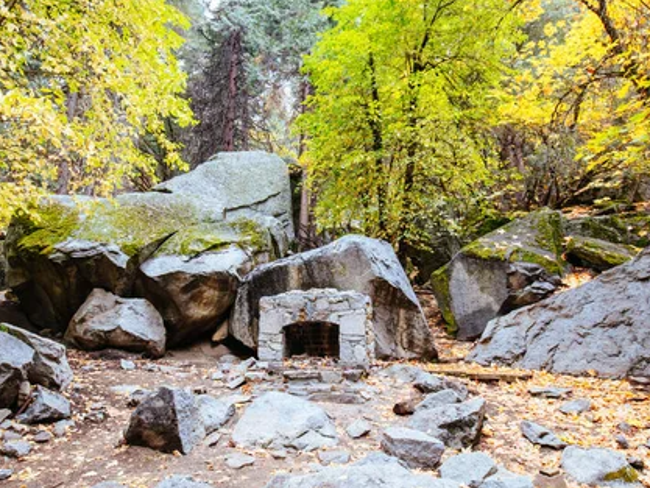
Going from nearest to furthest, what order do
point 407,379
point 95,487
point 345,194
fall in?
point 95,487
point 407,379
point 345,194

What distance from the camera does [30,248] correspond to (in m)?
7.79

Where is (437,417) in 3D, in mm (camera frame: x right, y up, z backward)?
(1106, -1704, -4018)

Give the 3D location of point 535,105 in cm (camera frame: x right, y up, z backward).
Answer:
(324, 213, -630)

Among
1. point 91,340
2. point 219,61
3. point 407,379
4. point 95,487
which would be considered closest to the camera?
point 95,487

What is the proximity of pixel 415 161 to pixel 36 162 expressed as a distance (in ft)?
22.0

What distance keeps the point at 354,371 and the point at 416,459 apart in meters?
2.62

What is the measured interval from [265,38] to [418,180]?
757 centimetres

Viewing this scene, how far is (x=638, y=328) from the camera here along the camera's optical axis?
5704mm

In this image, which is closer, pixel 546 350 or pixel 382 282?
pixel 546 350

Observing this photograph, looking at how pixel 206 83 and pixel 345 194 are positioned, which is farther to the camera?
pixel 206 83

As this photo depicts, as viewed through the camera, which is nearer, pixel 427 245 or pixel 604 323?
pixel 604 323

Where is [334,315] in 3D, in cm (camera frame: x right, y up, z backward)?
(17, -125, -712)

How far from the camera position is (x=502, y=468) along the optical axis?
132 inches

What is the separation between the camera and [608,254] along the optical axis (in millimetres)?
8163

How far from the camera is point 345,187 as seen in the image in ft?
32.3

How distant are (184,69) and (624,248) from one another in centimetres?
1475

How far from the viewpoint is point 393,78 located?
9360mm

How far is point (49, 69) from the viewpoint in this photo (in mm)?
4285

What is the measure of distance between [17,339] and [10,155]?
2.16 meters

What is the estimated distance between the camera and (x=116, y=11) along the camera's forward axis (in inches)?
199

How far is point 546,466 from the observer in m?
3.51

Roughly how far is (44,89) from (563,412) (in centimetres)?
730
